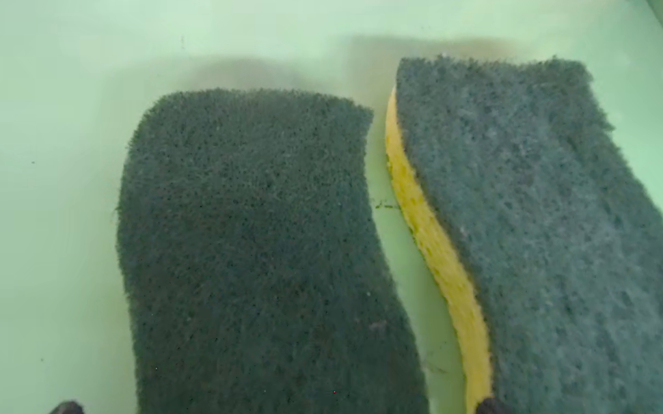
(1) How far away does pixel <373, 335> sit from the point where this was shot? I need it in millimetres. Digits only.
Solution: 110
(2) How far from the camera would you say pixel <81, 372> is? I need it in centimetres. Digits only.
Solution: 11.7
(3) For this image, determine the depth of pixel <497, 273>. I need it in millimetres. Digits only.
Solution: 124
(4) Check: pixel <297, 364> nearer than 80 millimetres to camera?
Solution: No
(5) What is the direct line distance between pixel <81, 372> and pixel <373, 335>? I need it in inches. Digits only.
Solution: 3.0
